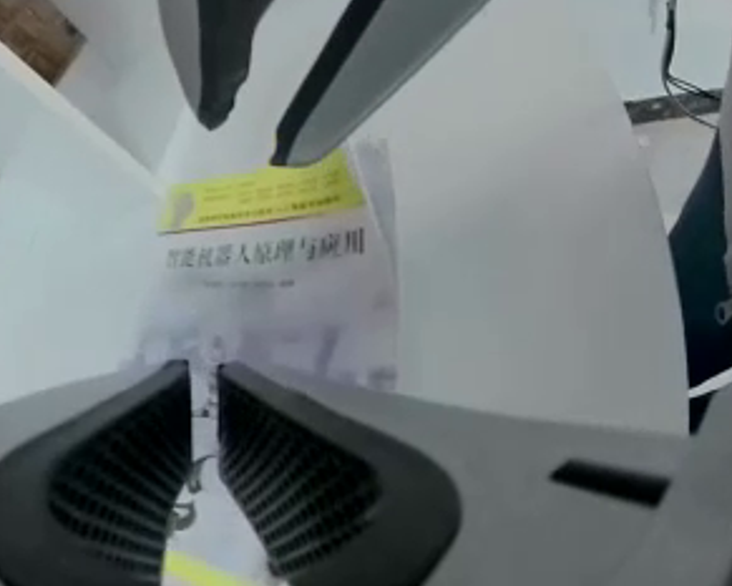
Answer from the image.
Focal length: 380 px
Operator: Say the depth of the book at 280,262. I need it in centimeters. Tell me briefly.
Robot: The distance between the lens and the book at 280,262 is 22.2 cm.
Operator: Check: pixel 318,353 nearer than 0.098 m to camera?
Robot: No
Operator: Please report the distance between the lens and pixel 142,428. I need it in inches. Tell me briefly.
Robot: Pixel 142,428 is at a depth of 3.6 in.
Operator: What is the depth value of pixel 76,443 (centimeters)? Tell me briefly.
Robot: Looking through the camera, pixel 76,443 is about 6.4 cm away.
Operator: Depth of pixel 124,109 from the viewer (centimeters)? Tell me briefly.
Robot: Seen from the camera, pixel 124,109 lies at a depth of 36.5 cm.
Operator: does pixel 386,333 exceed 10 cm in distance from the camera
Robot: Yes
